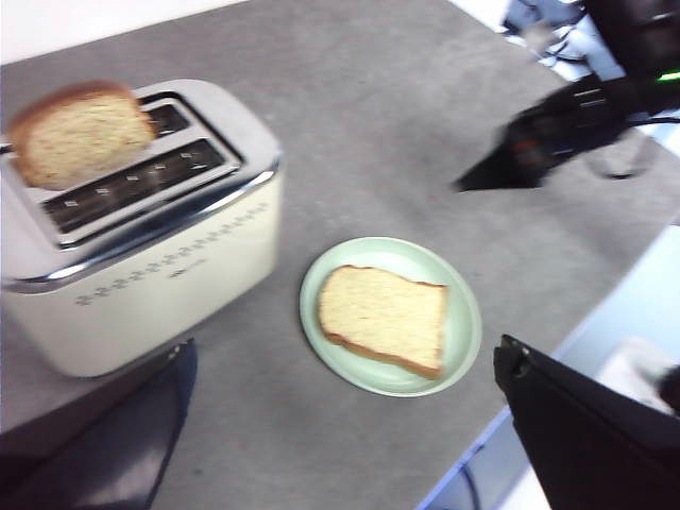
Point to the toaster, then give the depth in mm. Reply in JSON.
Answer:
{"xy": [158, 277], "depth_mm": 397}

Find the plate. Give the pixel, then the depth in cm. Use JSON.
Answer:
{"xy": [462, 320], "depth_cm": 57.4}

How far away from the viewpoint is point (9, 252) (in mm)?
334

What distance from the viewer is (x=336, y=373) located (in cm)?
51.5

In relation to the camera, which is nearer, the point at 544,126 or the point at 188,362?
the point at 188,362

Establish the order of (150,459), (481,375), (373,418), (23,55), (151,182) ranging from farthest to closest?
(23,55), (481,375), (373,418), (151,182), (150,459)

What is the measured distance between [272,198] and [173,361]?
33.1 centimetres

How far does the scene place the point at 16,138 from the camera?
341 mm

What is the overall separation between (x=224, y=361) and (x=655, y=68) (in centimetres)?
46.3

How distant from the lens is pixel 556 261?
2.156 feet

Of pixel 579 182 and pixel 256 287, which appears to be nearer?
pixel 256 287

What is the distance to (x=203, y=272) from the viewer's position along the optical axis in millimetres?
438

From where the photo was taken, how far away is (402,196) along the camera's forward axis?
2.231ft

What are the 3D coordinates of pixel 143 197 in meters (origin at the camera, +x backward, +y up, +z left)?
(-0.376, 0.046, 0.158)

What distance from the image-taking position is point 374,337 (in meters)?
0.524

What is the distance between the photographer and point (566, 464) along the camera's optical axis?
10.1cm

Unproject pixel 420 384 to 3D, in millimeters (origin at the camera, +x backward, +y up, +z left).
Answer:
(-517, -138, -77)

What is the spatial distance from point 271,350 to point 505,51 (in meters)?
0.769

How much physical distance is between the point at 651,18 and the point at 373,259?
361mm

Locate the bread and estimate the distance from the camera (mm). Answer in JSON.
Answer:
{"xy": [384, 318], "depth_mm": 541}
